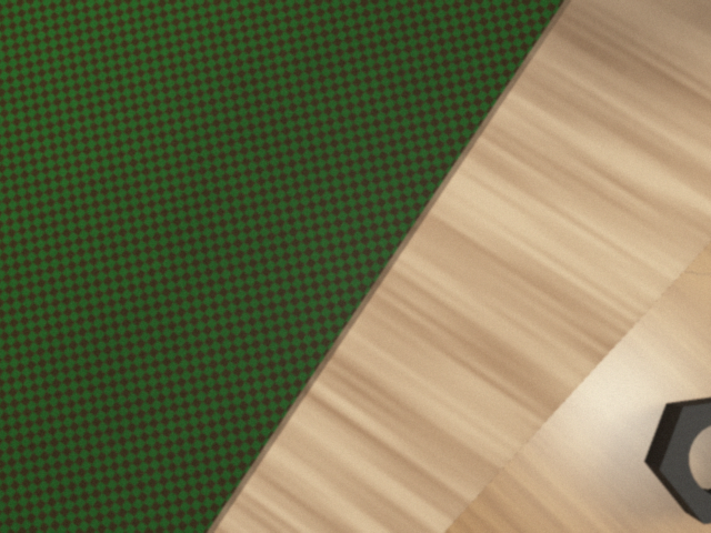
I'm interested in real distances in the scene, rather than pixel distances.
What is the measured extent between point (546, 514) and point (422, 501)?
37 millimetres

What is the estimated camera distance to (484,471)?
0.25 metres

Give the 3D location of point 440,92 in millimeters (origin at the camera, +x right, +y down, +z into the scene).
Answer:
(98, -200, 976)

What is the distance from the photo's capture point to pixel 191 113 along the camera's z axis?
997mm

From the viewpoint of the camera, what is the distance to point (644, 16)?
0.863ft

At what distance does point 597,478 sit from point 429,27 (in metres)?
0.81

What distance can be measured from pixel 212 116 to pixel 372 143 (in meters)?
0.19

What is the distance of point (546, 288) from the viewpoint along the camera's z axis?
0.845 feet

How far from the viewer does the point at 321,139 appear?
0.98 m

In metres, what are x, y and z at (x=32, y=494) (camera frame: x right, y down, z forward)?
(-0.368, 0.260, 0.969)

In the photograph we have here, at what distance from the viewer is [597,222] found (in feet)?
0.85

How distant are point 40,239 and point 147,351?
185 millimetres

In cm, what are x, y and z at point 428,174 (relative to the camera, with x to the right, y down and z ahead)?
(8.3, -10.5, 96.8)

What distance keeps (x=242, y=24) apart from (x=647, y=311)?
0.84m

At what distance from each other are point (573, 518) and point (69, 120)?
2.932 feet

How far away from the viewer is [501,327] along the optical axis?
25.7 centimetres

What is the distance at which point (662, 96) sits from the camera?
10.25 inches

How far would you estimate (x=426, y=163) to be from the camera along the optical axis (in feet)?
3.18
